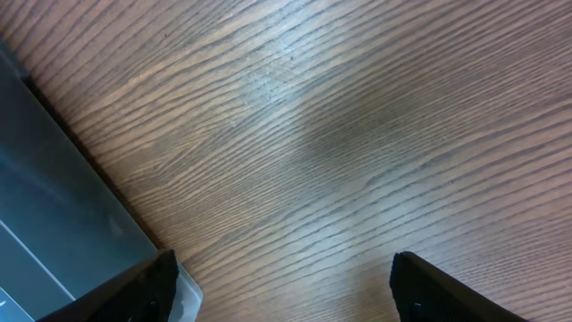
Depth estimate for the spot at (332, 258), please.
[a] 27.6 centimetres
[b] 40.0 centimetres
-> a
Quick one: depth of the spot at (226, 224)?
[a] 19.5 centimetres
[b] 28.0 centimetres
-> b
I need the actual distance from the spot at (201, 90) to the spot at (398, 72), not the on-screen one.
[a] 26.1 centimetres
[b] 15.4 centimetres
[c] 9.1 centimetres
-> b
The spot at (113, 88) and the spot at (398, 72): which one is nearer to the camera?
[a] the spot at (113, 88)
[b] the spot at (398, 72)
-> b
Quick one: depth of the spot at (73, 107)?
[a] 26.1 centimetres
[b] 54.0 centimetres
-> a
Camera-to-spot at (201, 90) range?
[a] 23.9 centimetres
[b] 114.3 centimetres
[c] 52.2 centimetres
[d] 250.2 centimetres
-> a
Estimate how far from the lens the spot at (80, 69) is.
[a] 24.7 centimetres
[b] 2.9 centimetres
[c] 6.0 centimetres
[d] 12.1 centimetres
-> a
